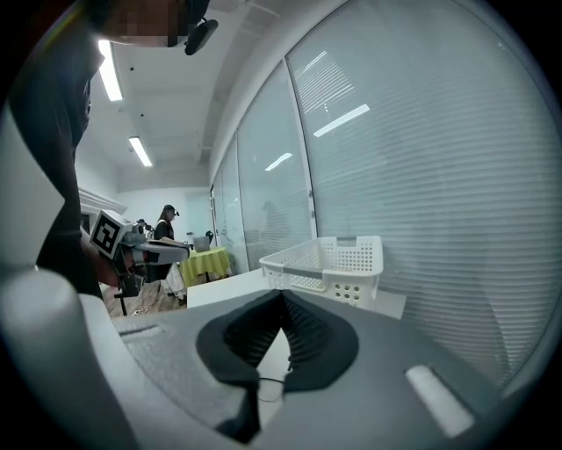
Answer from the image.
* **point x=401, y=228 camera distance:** 36 cm
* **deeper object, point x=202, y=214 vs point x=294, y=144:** point x=202, y=214
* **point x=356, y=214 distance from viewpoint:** 50 cm
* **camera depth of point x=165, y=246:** 20 cm
